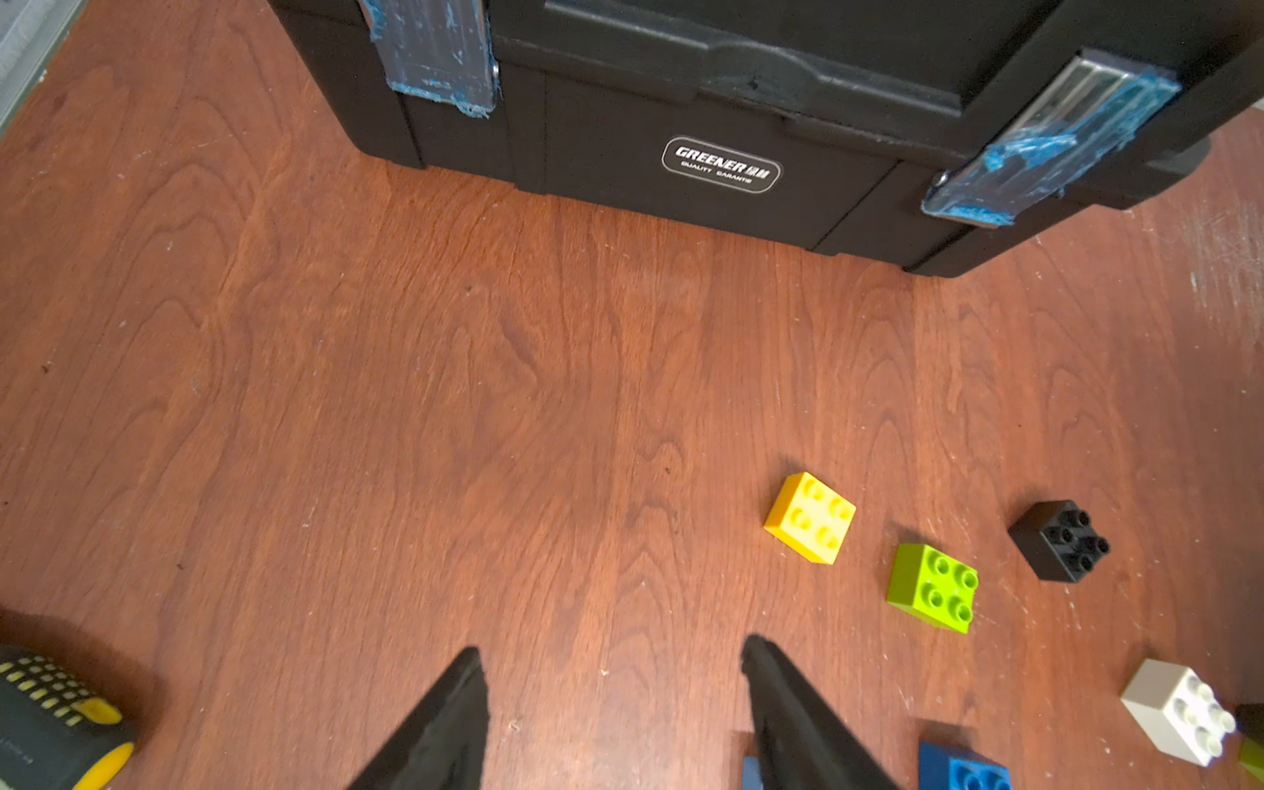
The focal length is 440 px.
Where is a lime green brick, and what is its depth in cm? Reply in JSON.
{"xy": [932, 588], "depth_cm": 22.3}
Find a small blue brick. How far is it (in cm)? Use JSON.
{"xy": [958, 763], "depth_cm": 20.9}
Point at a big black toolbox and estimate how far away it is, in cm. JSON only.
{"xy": [660, 100], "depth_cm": 18.7}
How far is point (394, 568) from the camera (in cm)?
20.8
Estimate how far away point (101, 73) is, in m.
0.240
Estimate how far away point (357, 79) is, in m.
0.202
